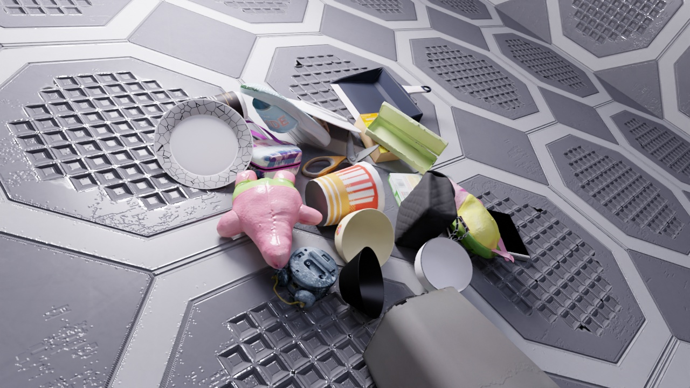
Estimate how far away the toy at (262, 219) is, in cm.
88.5
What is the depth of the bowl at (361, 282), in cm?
86.4
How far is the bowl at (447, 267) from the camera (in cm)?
96.5
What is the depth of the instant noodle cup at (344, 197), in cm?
99.5
